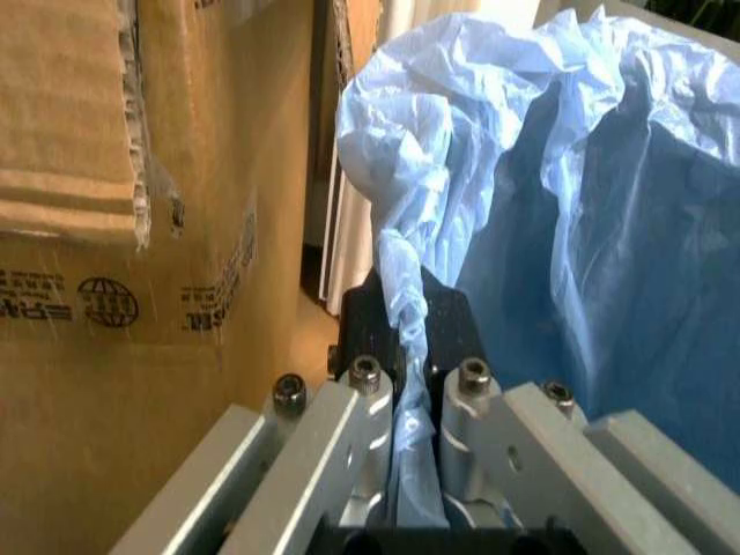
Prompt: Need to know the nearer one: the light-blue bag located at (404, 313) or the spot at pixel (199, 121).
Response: the light-blue bag located at (404, 313)

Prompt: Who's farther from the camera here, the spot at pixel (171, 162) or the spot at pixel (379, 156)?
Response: the spot at pixel (171, 162)

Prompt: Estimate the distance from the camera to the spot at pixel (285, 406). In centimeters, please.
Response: 9.0cm

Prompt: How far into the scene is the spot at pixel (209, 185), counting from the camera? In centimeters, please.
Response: 16.7cm

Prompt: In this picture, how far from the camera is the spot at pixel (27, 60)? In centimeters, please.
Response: 10.0cm

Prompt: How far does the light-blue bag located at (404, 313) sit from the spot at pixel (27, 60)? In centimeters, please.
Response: 11.3cm

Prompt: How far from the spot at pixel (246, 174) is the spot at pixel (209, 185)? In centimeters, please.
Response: 5.3cm

